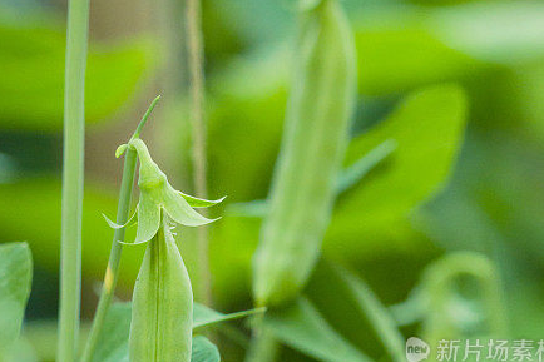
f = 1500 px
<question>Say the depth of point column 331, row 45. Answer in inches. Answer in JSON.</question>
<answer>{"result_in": 11.9}</answer>
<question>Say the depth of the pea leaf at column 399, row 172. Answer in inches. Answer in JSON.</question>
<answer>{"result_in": 13.6}</answer>
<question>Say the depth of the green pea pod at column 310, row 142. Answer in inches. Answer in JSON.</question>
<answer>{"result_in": 12.0}</answer>
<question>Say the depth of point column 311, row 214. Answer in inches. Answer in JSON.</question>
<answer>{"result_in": 12.1}</answer>
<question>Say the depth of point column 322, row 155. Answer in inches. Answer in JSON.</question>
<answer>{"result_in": 12.0}</answer>
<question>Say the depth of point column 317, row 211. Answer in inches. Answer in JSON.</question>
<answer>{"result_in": 12.1}</answer>
